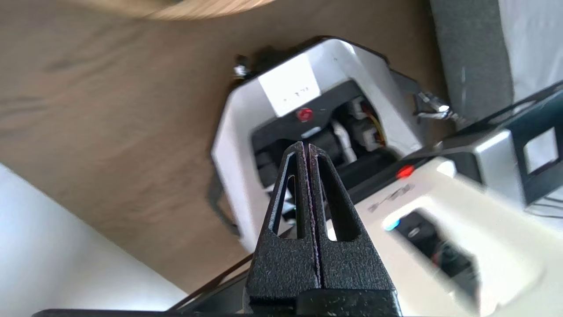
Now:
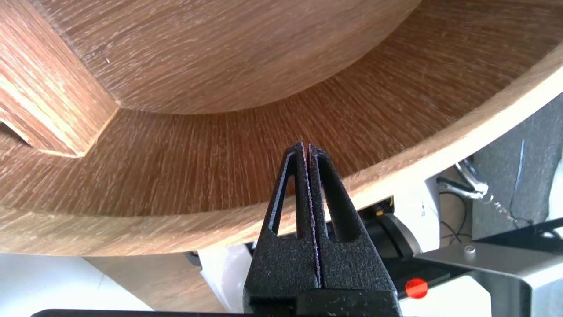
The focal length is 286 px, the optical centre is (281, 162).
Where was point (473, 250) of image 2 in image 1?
[441, 147]
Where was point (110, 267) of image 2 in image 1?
[158, 264]
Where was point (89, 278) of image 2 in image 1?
[143, 274]
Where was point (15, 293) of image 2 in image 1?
[92, 283]
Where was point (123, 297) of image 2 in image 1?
[172, 290]
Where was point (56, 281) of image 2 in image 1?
[118, 275]
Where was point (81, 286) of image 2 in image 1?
[137, 280]
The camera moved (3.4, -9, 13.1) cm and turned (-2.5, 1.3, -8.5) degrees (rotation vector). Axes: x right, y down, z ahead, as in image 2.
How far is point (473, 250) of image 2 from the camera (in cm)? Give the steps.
Same point in image 1: (441, 147)
Lens distortion: small
Corrected for the turn = (441, 147) rotated by (2.5, -1.3, 8.5) degrees = (434, 158)
Disparity in y = 158 - 250 = -92 px
Pixels from centre = 158 - 162 = -4 px
Depth = (focal length * move down - pixels from centre * move ahead) / disparity = (286 * (-9) - (-4) * 13.1) / (-92) = (-2574 - (-52.4)) / (-92) = -2521.6 / (-92) = 27.4 cm
